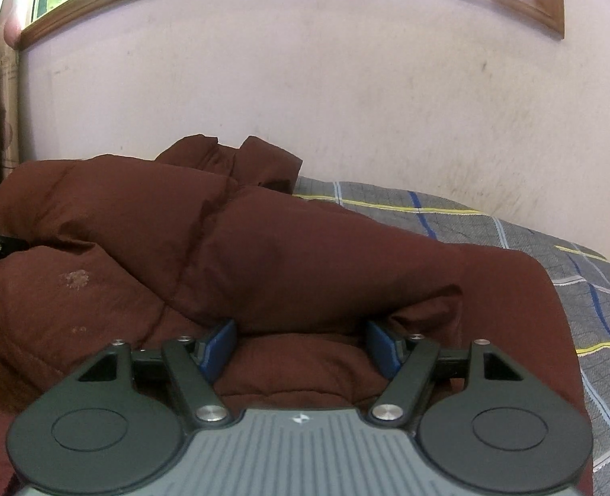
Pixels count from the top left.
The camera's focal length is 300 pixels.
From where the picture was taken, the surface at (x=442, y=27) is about 30.0cm away.
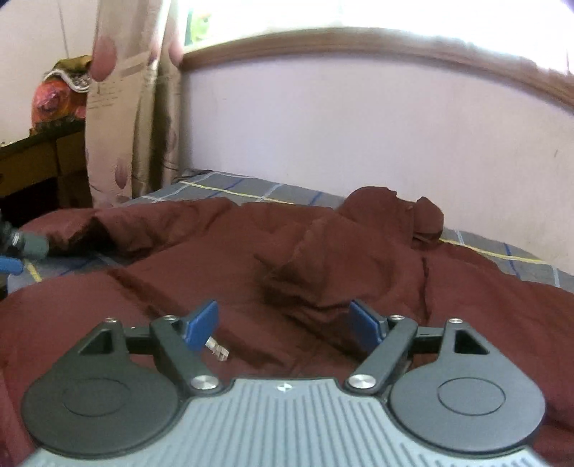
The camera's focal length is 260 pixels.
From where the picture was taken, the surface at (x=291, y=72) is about 53.6cm away.
